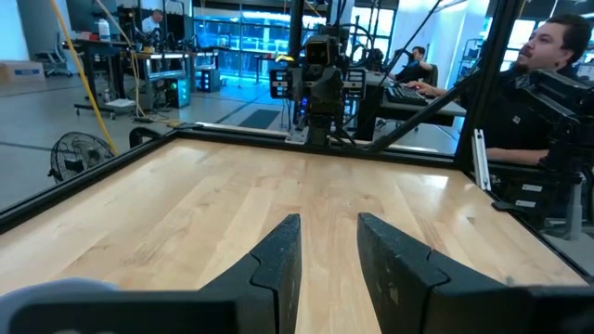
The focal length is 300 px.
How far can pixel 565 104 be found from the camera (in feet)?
2.420

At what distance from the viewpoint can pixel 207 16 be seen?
14.581 feet

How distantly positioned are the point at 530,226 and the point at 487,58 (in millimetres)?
381

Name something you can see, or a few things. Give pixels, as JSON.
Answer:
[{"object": "person", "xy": [548, 57]}]

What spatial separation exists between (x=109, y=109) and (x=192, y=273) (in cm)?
456.9

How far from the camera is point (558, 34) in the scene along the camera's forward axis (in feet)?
3.760

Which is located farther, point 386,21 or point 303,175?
point 386,21

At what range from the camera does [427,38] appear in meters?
4.469

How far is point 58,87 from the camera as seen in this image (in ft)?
16.888

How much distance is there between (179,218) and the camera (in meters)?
0.429

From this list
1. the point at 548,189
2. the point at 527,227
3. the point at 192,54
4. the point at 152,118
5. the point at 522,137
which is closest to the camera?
the point at 527,227

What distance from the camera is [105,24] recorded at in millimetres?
3868

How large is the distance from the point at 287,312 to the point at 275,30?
16.136 feet

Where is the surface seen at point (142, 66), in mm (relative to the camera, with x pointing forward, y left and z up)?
(4089, 2151, 1422)

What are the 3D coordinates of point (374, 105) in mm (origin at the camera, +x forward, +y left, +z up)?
(1223, -306, 264)

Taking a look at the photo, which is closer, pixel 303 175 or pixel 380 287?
pixel 380 287

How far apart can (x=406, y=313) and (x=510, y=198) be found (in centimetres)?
82.7

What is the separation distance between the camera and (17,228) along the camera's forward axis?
14.74 inches
